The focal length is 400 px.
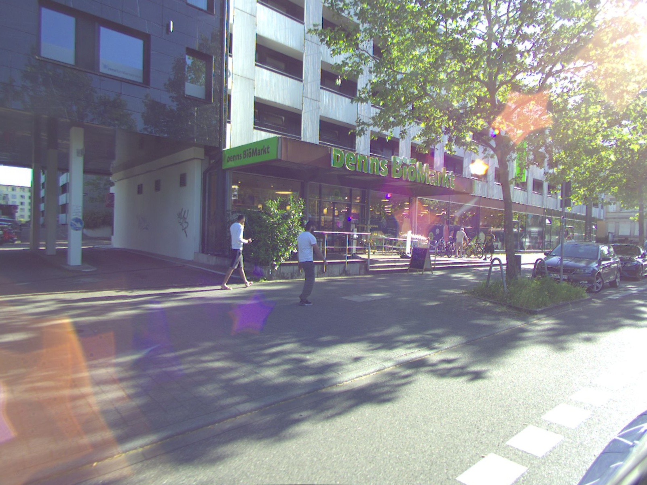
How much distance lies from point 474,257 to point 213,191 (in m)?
14.7

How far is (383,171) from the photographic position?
15123 millimetres

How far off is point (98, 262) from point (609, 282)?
18146 mm

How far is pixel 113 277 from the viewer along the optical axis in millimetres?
10333

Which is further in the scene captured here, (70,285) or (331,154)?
(331,154)

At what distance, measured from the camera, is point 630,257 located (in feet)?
55.2

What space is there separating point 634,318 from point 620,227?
71691 mm

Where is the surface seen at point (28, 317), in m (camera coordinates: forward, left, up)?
(5.92, 4.49, -1.10)

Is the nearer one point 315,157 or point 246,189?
point 315,157

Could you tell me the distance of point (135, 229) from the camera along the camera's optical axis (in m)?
19.9

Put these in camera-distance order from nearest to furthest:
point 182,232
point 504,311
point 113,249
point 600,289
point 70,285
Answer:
point 504,311
point 70,285
point 600,289
point 182,232
point 113,249

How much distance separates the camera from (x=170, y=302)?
757 cm

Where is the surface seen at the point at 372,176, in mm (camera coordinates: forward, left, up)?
(16161, -1955, 2537)

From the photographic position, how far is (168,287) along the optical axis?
30.5 feet

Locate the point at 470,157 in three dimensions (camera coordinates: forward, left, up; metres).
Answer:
(31.01, -11.11, 6.27)

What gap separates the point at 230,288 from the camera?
9488 mm

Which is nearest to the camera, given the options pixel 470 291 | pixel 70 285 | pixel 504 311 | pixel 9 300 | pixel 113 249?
pixel 9 300

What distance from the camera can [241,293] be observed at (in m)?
8.82

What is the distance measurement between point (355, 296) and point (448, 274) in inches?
267

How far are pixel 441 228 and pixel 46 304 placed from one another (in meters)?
21.6

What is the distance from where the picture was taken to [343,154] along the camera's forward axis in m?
13.6

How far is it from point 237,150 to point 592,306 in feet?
35.9

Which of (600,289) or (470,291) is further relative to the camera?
(600,289)
